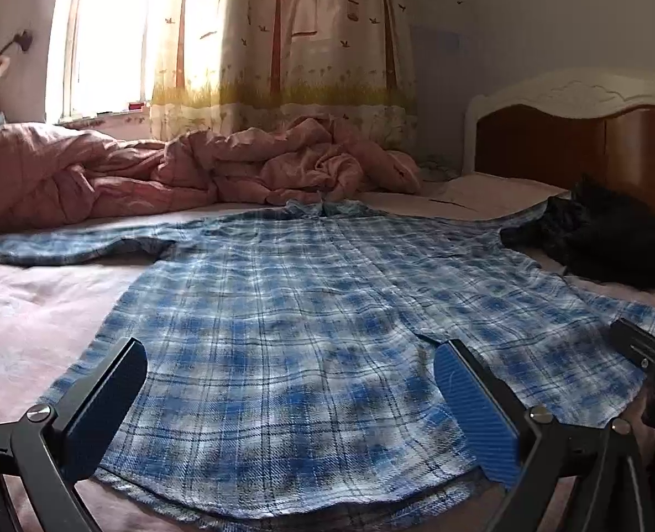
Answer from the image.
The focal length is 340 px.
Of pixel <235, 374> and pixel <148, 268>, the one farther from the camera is pixel <148, 268>.
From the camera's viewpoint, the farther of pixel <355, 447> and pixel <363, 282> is pixel <363, 282>.
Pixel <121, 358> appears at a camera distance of 88 mm.
